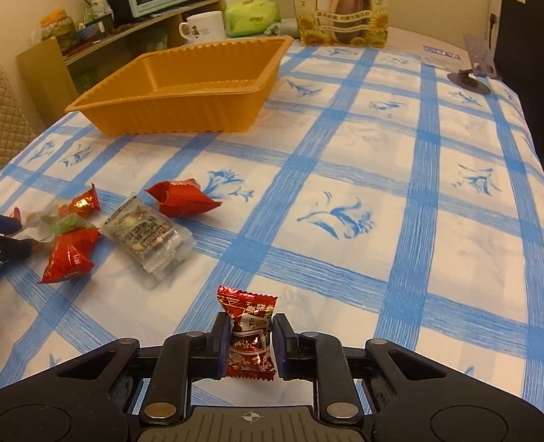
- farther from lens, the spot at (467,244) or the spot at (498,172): the spot at (498,172)
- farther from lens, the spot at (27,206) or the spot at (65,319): the spot at (27,206)
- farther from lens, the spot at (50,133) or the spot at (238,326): the spot at (50,133)
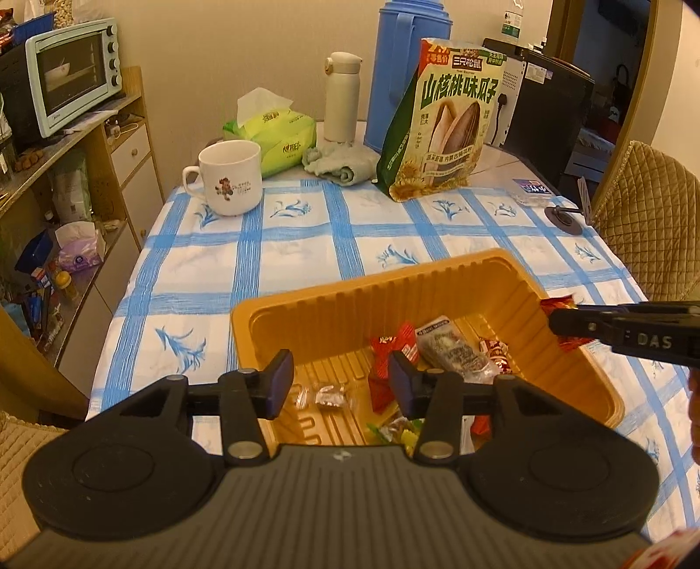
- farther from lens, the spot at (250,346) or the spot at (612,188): the spot at (612,188)
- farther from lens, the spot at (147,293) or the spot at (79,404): the spot at (79,404)
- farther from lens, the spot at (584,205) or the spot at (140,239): the spot at (140,239)
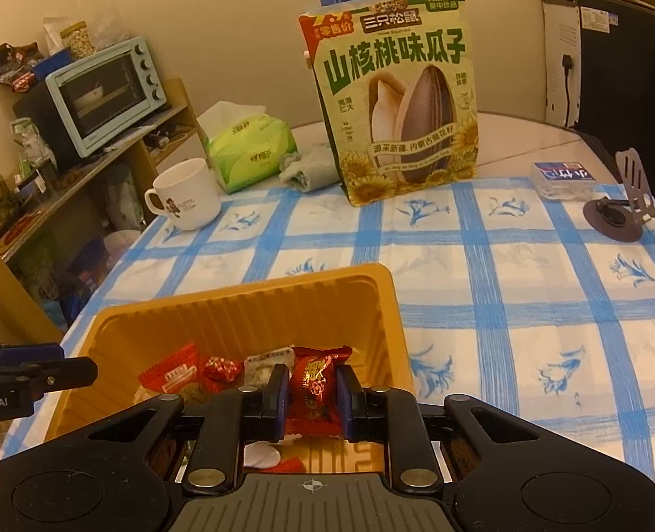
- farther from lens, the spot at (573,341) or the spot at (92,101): the spot at (92,101)
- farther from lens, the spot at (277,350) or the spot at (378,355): the spot at (277,350)
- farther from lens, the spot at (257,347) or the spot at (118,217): the spot at (118,217)
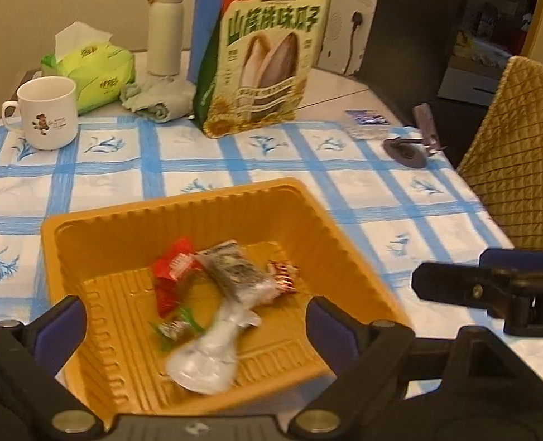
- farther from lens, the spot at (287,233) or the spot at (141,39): the spot at (141,39)
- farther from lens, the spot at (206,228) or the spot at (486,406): the spot at (206,228)
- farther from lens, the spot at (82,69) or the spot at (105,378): the spot at (82,69)
